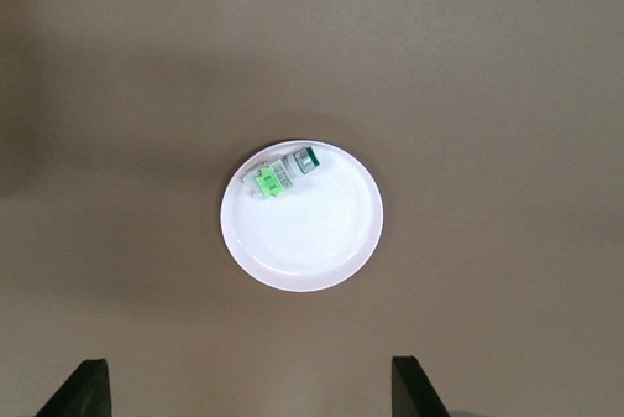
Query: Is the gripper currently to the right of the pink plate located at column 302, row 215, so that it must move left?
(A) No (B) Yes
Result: A
